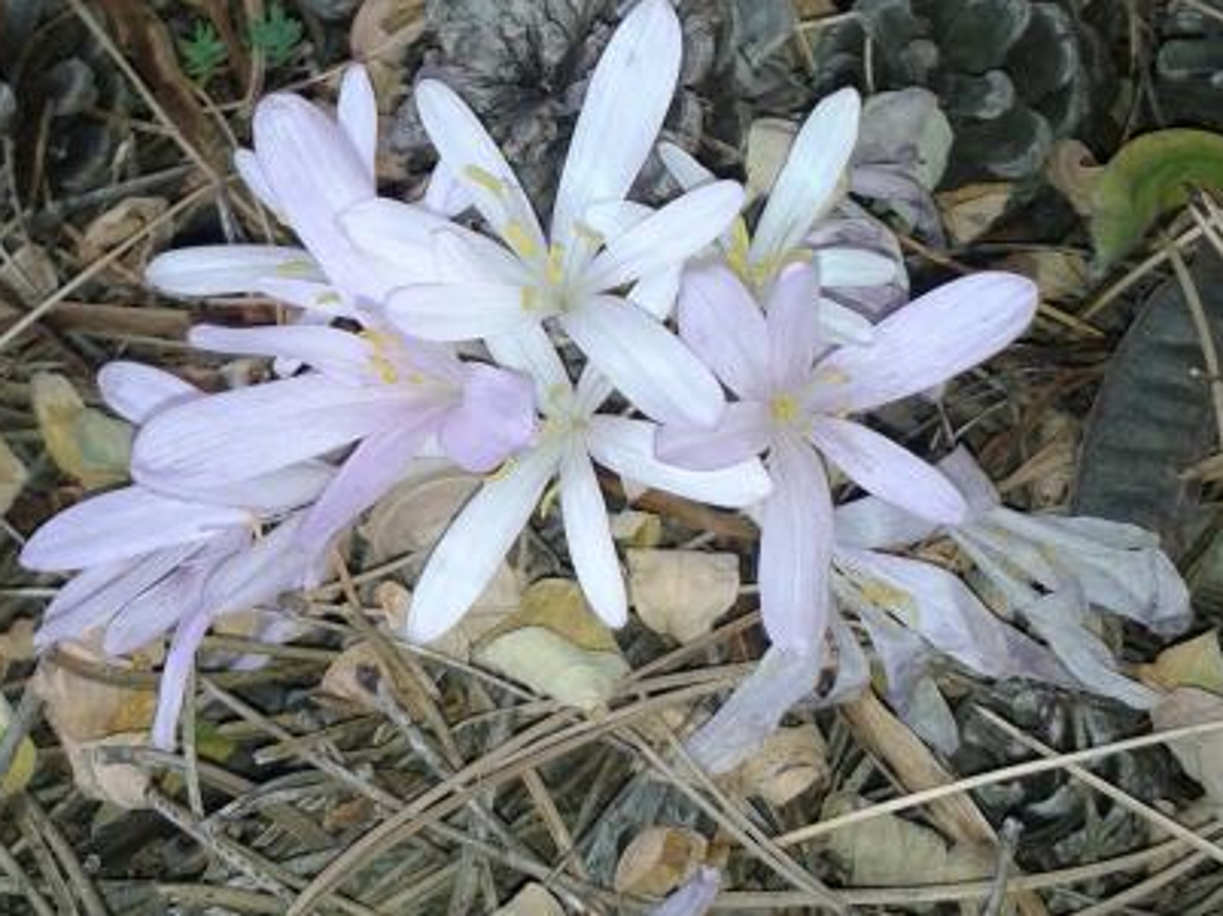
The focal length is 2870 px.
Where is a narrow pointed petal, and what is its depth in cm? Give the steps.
Pixel: (622, 114)
Opposite edges: (564, 244), (667, 1)
Span in pixels = √((667 - 564)² + (244 - 1)²) = 264 px
Physical span ≈ 3.8 cm
Depth = focal length · physical span / span in pixels = 2870 · 3.8 / 264 = 41.3 cm
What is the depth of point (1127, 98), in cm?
51.2
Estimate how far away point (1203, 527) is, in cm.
47.1
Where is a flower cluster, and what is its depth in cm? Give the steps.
Pixel: (582, 397)
Opposite edges: (108, 369), (1166, 561)
Span in pixels = √((1166 - 108)² + (561 - 369)²) = 1075 px
Physical span ≈ 15.1 cm
Depth = focal length · physical span / span in pixels = 2870 · 15.1 / 1075 = 40.3 cm
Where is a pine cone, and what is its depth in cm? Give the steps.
Pixel: (567, 28)
Opposite edges: (424, 59), (792, 19)
Span in pixels = √((792 - 424)² + (59 - 19)²) = 370 px
Physical span ≈ 6.1 cm
Depth = focal length · physical span / span in pixels = 2870 · 6.1 / 370 = 47.3 cm
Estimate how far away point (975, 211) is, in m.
0.487
